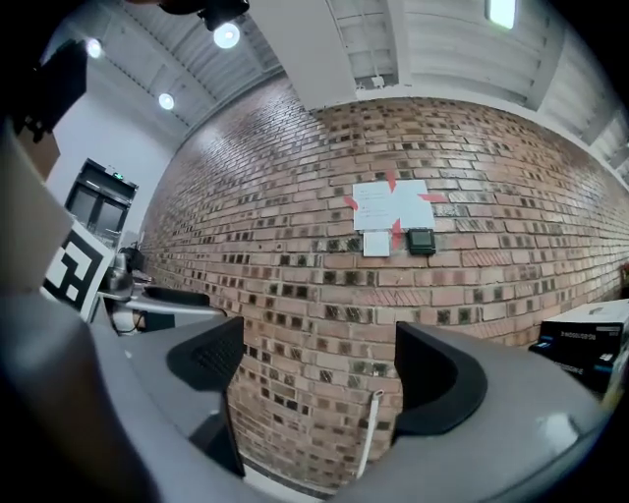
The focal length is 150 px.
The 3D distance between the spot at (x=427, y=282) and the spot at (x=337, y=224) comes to 14.8 inches.
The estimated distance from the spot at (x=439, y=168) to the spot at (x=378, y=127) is 15.7 inches.
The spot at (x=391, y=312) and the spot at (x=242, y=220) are 33.1 inches apart.
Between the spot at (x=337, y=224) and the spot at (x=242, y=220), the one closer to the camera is the spot at (x=337, y=224).
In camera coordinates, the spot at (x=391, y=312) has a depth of 16.7 inches.
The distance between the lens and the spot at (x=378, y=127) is 25.0 inches.
